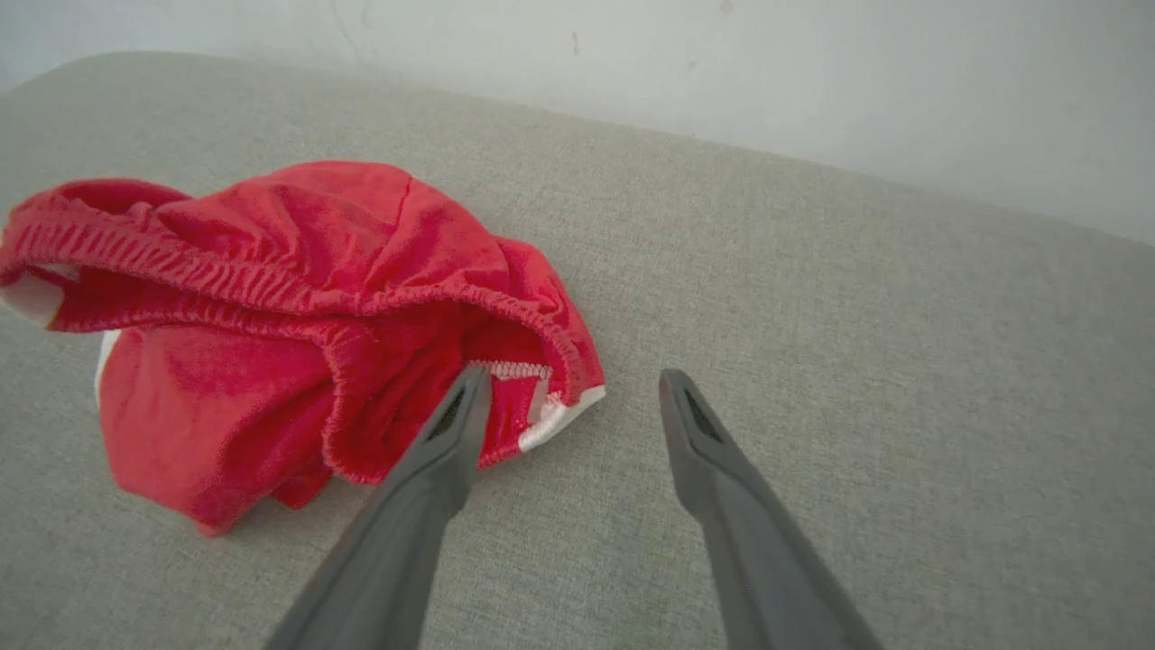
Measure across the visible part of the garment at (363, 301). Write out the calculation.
Real size ≈ 17.2 cm
Opposite edges: (98, 370), (541, 255)
Size in the image = √((541 − 98)² + (370 − 255)²) = 458 px
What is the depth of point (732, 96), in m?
0.389
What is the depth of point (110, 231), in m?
0.120
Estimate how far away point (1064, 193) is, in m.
0.348
